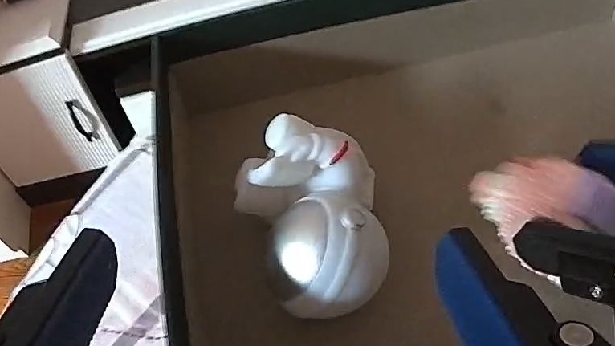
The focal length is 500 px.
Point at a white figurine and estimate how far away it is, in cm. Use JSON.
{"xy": [330, 256], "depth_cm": 14.9}
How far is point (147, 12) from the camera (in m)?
0.90
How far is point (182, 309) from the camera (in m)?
0.14
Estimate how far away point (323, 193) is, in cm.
16.6
